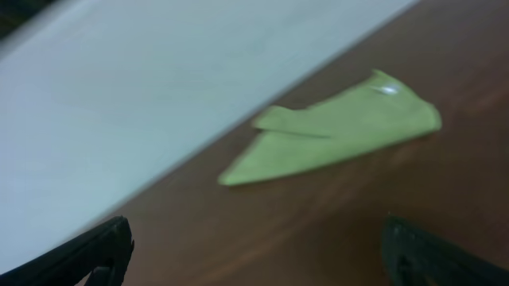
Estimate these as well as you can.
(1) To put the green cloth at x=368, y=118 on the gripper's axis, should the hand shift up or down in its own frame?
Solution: down
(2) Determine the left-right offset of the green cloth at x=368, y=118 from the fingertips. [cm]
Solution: right 17.2 centimetres
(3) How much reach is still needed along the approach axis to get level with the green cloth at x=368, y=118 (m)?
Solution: ~0.293 metres
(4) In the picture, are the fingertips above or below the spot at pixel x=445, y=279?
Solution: above
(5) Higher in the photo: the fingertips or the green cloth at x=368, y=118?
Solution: the green cloth at x=368, y=118
